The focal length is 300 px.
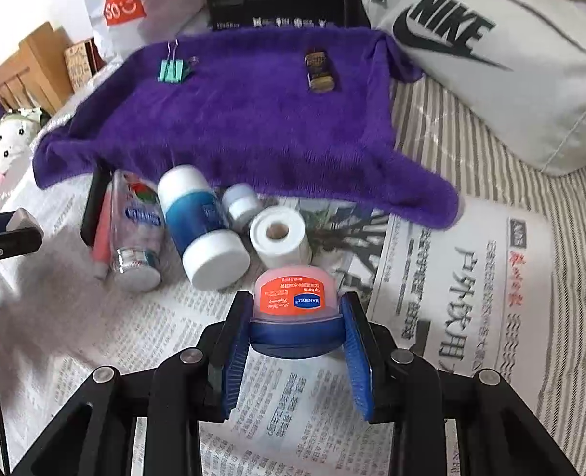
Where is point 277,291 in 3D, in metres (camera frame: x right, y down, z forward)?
(-0.006, 0.021, 0.115)

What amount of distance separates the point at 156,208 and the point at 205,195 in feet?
0.150

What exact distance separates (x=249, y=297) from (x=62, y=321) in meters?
0.164

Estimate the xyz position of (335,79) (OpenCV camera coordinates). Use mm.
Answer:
(41, -154, 257)

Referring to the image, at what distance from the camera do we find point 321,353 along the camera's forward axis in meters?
0.113

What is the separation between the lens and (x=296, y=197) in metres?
0.196

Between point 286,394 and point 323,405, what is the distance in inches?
0.77

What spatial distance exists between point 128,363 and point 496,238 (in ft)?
0.782

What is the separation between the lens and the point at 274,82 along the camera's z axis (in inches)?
10.57

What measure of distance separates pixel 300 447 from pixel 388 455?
0.043m

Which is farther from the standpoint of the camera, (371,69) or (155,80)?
(155,80)

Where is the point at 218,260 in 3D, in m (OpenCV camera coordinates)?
(-0.038, 0.012, 0.149)

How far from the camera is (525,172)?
0.190 metres

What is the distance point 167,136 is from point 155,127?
2.7 cm

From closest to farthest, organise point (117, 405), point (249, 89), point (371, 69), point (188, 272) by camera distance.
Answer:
point (117, 405)
point (188, 272)
point (371, 69)
point (249, 89)

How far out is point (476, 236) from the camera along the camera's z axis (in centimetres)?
16.0

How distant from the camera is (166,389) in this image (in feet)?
0.208

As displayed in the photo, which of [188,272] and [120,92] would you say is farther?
[120,92]

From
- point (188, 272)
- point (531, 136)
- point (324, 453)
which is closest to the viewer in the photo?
point (324, 453)

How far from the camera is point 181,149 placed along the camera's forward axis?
0.605 feet

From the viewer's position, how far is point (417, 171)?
15.4cm

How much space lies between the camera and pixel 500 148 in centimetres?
20.6
